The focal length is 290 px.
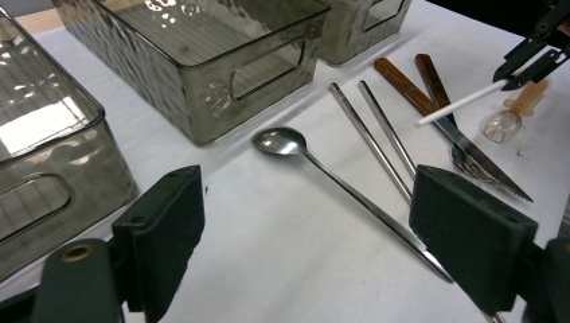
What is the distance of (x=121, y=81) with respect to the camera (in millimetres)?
282

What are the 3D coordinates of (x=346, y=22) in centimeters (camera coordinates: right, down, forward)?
(6.3, -14.0, 29.2)

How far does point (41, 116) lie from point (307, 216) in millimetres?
234

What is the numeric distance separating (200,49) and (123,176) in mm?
199

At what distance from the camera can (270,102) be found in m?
0.273

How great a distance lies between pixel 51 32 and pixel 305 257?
0.367 metres

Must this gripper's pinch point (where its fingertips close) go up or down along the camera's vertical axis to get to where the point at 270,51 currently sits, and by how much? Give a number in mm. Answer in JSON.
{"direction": "up", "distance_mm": 91}

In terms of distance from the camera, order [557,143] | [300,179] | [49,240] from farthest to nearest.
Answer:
[557,143], [300,179], [49,240]

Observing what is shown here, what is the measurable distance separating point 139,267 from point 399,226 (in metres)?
0.180

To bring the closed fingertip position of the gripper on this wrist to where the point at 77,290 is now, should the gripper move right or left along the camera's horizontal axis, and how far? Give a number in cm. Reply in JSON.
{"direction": "left", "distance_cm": 4.7}

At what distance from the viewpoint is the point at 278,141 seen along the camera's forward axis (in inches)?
9.47

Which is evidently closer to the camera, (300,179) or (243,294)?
(243,294)

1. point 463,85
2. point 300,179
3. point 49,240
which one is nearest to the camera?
point 49,240

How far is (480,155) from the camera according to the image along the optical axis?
25.2cm

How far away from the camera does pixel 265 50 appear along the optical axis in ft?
0.720

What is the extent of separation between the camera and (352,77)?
1.061ft

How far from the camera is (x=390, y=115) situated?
0.288m

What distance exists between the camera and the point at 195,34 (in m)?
0.345

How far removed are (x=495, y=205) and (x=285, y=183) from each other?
16.4cm

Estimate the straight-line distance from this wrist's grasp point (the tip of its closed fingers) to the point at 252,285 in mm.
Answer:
98

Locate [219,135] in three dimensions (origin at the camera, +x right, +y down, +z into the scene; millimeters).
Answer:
(-53, -21, 242)

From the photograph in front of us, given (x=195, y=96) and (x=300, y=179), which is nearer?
(x=195, y=96)

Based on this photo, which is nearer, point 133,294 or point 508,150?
point 133,294

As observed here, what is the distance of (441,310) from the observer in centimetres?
17.6

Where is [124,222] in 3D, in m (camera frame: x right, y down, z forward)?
(-0.035, 0.014, 0.064)

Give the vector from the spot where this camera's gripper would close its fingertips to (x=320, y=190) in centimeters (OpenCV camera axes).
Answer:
(1.8, 1.6, 11.1)

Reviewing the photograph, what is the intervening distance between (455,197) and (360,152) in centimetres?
17.9
